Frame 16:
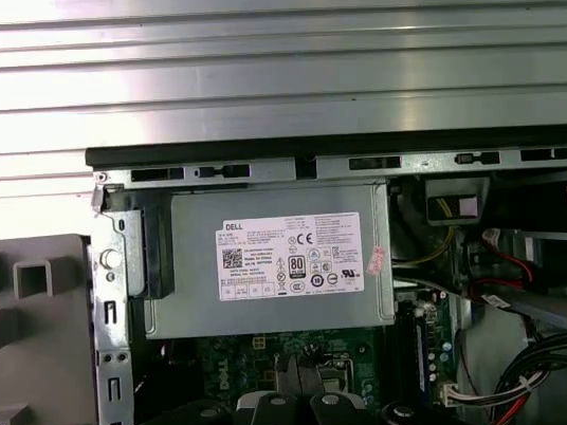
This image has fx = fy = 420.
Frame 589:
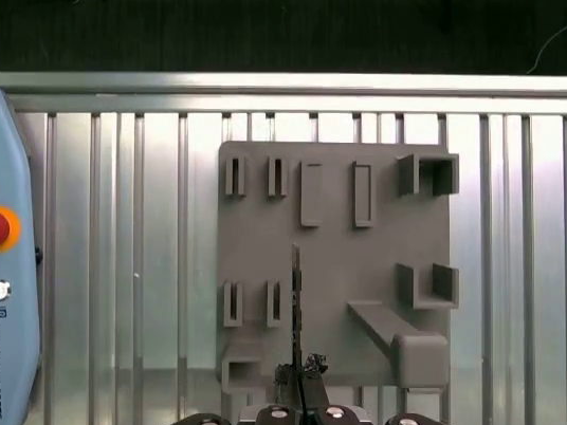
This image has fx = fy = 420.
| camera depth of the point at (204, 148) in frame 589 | 0.376 m |
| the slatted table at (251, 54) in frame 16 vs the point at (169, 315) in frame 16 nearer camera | the point at (169, 315) in frame 16 |
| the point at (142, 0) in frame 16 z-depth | 0.377 m |
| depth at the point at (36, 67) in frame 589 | 1.165 m |
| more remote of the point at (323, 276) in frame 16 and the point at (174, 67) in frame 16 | the point at (174, 67) in frame 16 |
